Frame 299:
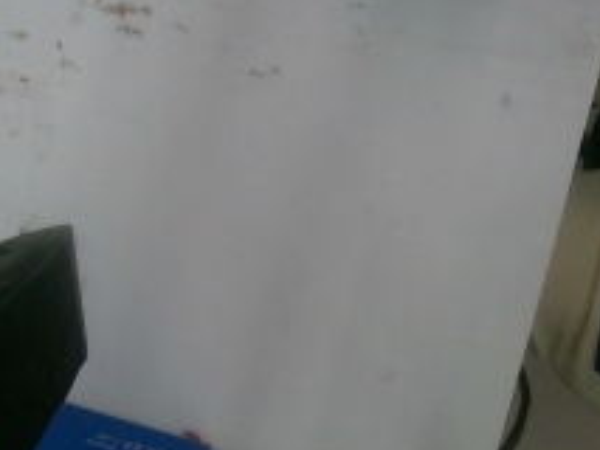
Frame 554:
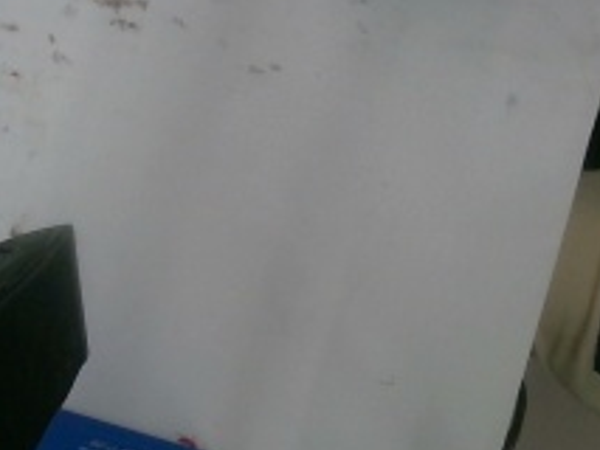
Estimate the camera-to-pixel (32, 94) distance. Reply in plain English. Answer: Its depth is about 30 centimeters.
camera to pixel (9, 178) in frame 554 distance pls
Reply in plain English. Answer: 30 centimeters, roughly.
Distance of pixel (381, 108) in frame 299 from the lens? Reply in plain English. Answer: About 31 centimeters.
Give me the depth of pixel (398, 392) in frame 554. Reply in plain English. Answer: It's roughly 30 centimeters from the lens.
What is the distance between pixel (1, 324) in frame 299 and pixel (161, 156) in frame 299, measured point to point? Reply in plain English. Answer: ~25 centimeters
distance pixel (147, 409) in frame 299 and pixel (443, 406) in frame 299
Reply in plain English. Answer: Somewhere around 15 centimeters.
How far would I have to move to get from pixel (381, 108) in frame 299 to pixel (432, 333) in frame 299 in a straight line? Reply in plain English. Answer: Around 11 centimeters, point to point.
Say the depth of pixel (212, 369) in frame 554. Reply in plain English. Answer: Its depth is about 30 centimeters.
